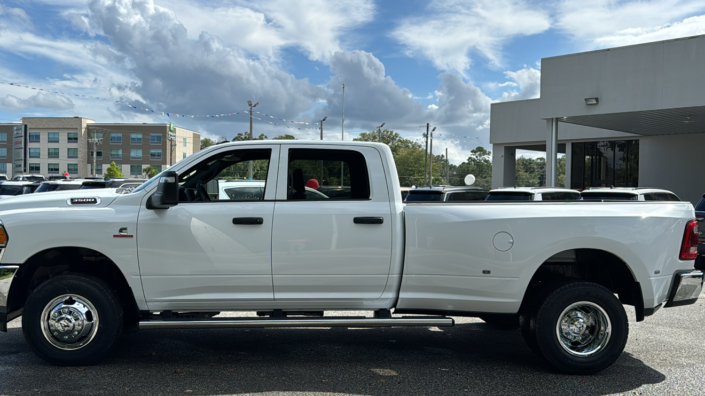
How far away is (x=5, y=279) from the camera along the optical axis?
5.50m

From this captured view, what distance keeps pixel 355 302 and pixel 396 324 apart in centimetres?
41

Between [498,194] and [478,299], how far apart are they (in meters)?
7.63

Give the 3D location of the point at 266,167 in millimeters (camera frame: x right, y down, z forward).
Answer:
(-781, -274, 5945)

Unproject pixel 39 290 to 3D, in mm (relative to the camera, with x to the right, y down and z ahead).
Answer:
(-2688, 796, 5534)

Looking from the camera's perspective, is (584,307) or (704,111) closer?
(584,307)

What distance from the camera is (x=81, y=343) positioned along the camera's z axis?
18.4 feet

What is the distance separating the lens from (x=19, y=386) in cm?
511

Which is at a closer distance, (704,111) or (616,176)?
(704,111)

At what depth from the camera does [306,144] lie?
6.07 metres

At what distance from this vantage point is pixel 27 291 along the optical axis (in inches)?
232

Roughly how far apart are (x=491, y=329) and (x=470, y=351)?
46.0 inches

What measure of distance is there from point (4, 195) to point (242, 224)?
20214 mm

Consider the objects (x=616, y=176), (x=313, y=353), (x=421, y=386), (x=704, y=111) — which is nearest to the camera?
(x=421, y=386)

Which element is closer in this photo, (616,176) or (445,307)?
(445,307)

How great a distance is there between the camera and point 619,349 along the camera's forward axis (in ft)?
18.9

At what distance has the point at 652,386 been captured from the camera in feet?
18.1

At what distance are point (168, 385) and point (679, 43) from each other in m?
20.5

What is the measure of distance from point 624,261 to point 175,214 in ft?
13.0

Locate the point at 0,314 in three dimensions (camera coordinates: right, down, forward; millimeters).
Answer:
(-3031, 1005, 5534)

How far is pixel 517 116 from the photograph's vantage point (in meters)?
38.4

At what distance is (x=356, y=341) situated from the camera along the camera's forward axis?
6.89 metres

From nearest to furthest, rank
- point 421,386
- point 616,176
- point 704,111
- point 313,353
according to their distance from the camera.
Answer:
1. point 421,386
2. point 313,353
3. point 704,111
4. point 616,176
